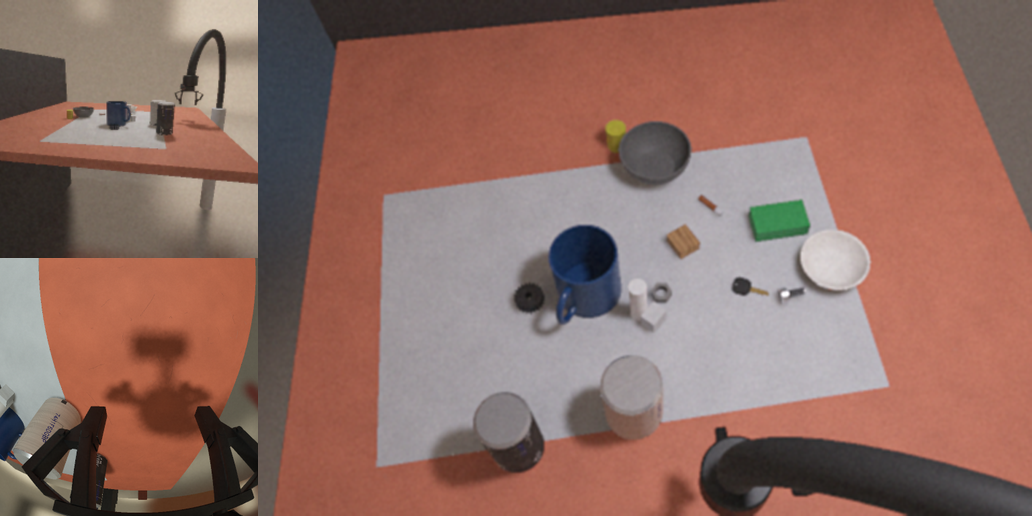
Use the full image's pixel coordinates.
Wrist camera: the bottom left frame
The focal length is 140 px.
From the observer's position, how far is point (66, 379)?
18.4cm

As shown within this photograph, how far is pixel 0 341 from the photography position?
0.152m

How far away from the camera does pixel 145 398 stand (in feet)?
0.634

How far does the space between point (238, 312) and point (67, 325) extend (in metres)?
0.211

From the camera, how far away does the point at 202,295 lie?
0.113m

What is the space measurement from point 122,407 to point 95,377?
60mm

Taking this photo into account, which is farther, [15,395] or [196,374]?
[15,395]

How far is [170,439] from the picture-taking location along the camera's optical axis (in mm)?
244

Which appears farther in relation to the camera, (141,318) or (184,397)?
(184,397)

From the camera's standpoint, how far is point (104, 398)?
198 millimetres

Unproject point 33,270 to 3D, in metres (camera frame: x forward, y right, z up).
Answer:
(0.100, -0.122, 0.145)

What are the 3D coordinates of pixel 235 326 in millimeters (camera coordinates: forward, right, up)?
(124, 132, 76)

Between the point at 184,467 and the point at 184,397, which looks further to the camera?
the point at 184,467

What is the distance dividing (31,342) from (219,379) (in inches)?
10.67

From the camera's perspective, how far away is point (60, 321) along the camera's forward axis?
140 millimetres

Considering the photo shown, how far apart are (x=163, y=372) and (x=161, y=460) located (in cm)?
23.3

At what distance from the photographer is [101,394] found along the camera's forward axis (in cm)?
19.5
